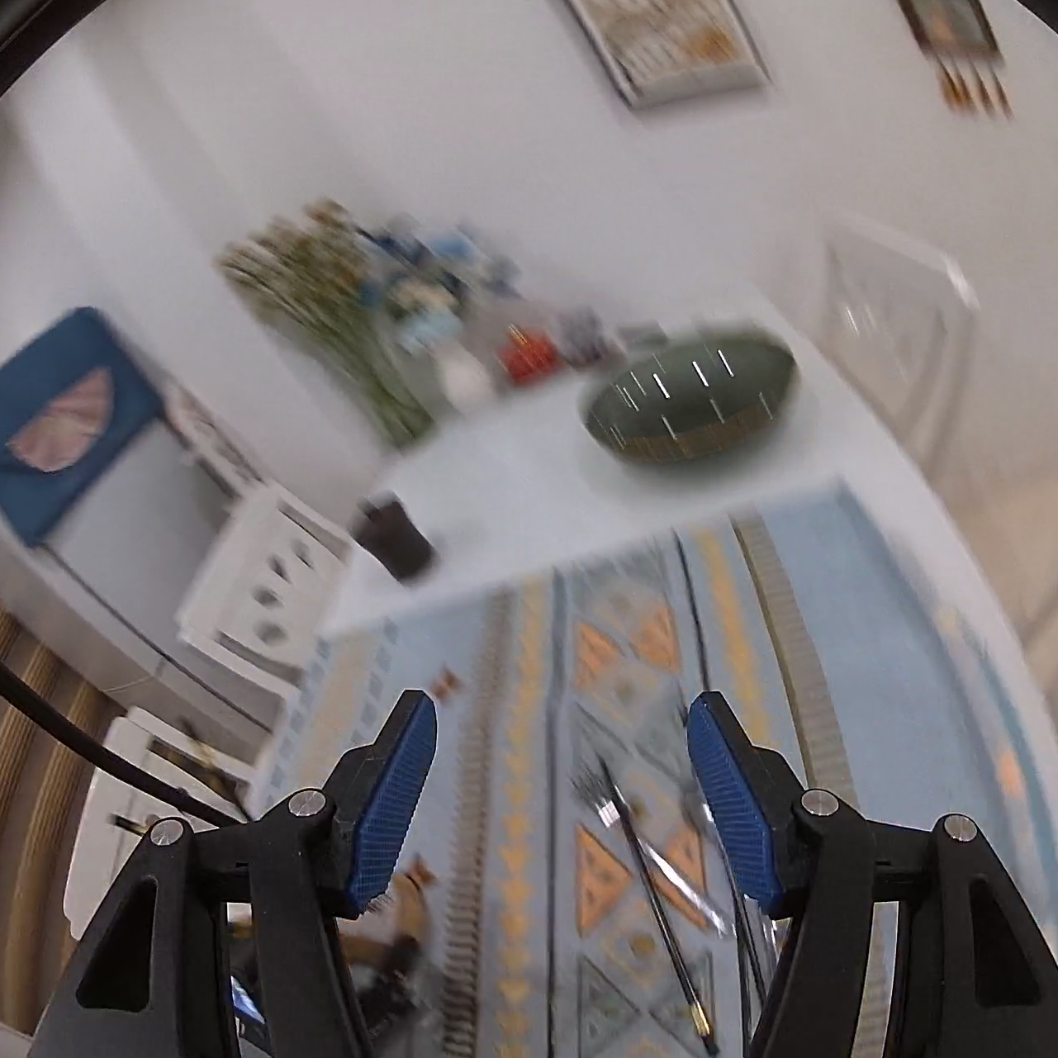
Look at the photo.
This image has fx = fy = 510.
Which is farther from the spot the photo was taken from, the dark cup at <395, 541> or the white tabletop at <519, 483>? white tabletop
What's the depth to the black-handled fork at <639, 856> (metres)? 0.306
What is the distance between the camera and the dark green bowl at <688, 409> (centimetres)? 58.9
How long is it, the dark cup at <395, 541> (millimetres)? 124
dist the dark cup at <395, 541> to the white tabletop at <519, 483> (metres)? 0.194
